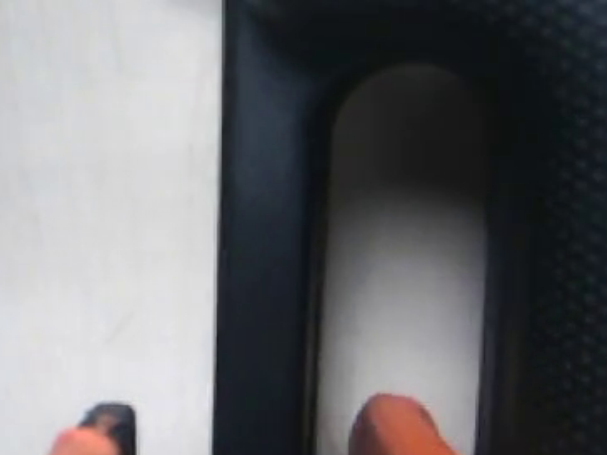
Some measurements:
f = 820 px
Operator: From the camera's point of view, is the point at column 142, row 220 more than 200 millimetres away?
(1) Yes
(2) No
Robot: 2
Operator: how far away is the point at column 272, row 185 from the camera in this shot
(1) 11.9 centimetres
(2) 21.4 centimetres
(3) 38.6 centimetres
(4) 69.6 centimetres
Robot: 1
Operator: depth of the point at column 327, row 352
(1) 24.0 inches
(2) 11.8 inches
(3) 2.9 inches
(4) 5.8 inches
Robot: 4
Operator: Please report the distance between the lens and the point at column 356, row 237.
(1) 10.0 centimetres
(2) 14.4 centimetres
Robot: 2
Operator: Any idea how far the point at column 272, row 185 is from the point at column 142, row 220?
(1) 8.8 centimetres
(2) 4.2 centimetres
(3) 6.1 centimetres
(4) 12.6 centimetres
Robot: 2
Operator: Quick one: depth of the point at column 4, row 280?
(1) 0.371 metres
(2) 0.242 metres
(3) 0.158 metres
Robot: 3
